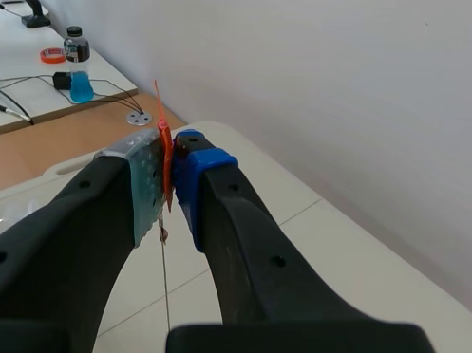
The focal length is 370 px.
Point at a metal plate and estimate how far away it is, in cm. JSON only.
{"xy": [138, 119], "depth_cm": 108.3}
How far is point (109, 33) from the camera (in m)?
1.31
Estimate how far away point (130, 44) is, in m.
1.21
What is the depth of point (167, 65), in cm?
107.4
